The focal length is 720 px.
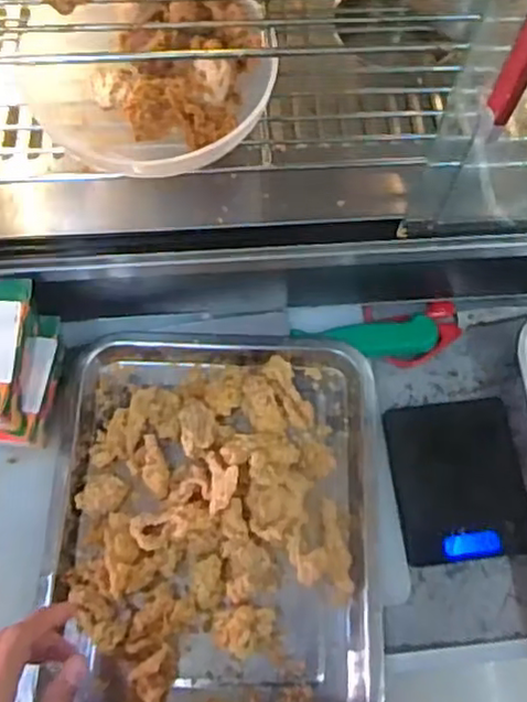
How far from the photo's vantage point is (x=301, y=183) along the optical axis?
731mm

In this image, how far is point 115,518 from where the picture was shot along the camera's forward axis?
1.907 feet

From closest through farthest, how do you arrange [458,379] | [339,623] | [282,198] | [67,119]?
[67,119] < [339,623] < [458,379] < [282,198]

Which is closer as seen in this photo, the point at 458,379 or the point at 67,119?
the point at 67,119

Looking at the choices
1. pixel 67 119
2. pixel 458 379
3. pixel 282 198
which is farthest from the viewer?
pixel 282 198

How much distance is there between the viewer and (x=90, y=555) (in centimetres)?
57.6

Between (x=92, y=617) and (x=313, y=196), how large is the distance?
0.43 m

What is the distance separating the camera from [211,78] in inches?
19.50

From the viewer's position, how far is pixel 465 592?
585 millimetres

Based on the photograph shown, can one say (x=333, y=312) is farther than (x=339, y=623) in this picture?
Yes

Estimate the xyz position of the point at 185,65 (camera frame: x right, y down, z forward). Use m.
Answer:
(-0.057, -0.208, 0.505)

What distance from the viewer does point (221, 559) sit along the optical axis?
57.0cm

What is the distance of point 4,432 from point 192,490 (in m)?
0.15

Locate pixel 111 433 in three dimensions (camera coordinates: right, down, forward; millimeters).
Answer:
(-123, 65, 601)

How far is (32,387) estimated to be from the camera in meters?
0.56

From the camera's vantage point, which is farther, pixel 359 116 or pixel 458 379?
pixel 458 379

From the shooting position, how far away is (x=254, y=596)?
0.56 metres

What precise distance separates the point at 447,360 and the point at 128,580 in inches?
12.59

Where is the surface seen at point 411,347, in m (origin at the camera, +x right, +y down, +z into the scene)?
(0.132, -0.004, 0.641)

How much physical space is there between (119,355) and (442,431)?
28.1cm

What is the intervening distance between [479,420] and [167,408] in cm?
26.0

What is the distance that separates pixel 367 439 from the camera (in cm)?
59.9

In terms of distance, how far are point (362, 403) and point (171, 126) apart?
10.77 inches
